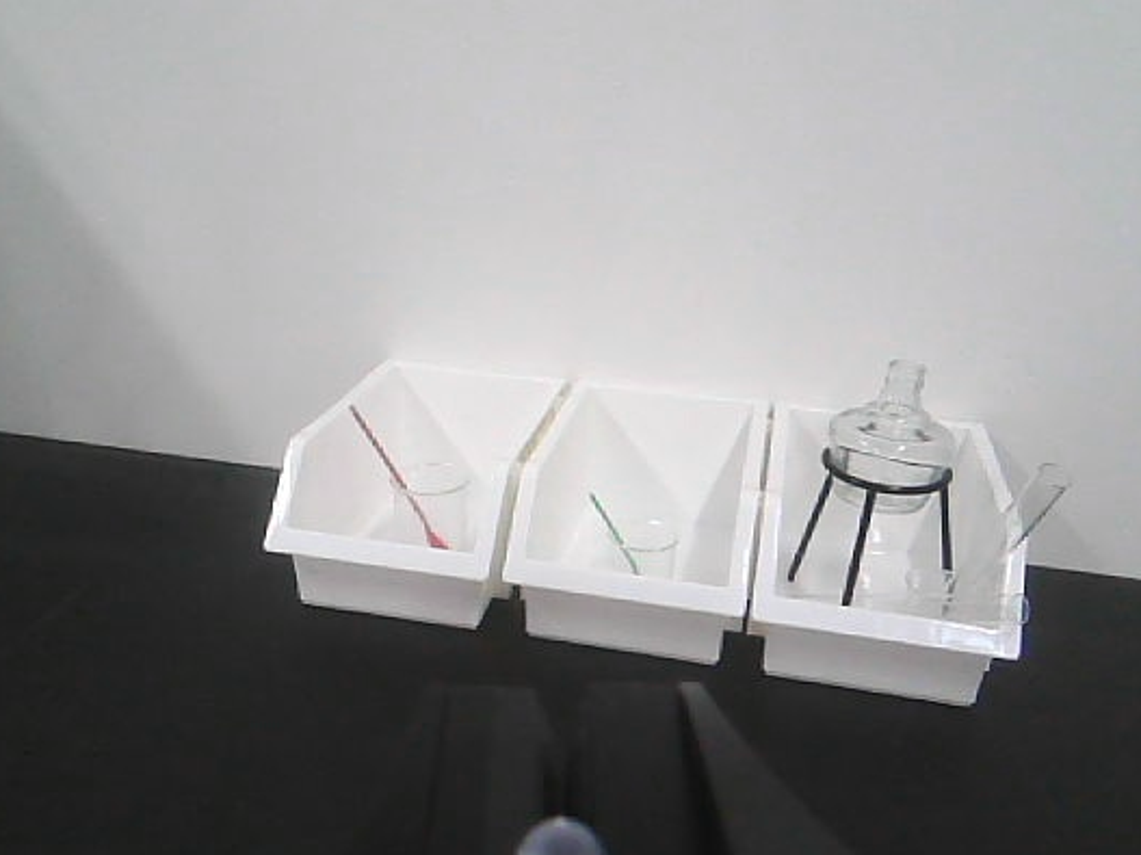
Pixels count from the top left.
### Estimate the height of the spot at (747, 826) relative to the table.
0.330m

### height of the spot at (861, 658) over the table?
0.028m

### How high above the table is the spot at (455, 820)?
0.328m

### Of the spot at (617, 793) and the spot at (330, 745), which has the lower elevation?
The spot at (330, 745)

